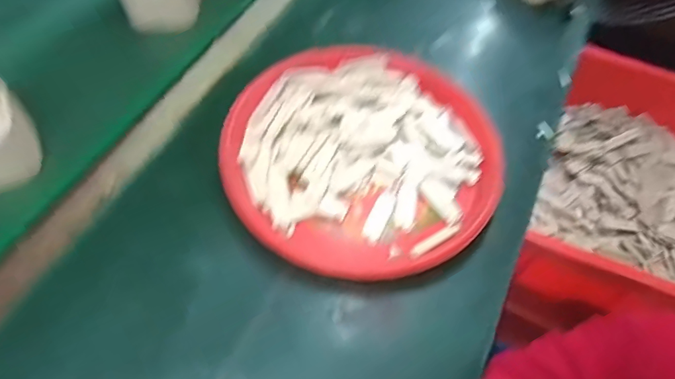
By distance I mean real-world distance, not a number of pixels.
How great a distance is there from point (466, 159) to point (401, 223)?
10.9 centimetres

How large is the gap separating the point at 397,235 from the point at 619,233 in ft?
1.558

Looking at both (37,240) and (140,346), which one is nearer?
(140,346)

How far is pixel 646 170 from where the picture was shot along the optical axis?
2.464 ft

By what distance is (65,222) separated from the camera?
45.6 centimetres

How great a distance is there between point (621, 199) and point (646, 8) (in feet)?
1.221

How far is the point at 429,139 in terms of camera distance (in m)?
0.512

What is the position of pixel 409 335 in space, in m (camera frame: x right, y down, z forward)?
(0.069, 0.139, 0.423)

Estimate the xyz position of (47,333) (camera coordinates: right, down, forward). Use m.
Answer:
(-0.246, 0.124, 0.399)

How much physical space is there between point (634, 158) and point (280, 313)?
0.680m

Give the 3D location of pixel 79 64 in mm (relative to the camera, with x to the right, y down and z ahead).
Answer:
(-361, -175, 680)

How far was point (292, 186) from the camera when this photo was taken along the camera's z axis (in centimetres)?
47.2

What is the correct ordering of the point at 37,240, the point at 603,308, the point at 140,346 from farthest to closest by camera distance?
the point at 603,308, the point at 37,240, the point at 140,346

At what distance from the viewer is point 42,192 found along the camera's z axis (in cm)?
57.8

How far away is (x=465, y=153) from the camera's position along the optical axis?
0.501m

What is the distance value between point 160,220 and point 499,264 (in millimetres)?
345

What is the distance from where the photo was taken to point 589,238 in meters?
0.716

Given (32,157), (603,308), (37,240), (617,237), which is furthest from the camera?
(617,237)

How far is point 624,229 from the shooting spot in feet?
2.411

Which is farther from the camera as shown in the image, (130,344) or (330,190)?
(330,190)

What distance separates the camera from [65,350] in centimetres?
39.2

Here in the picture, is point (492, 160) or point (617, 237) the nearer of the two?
point (492, 160)
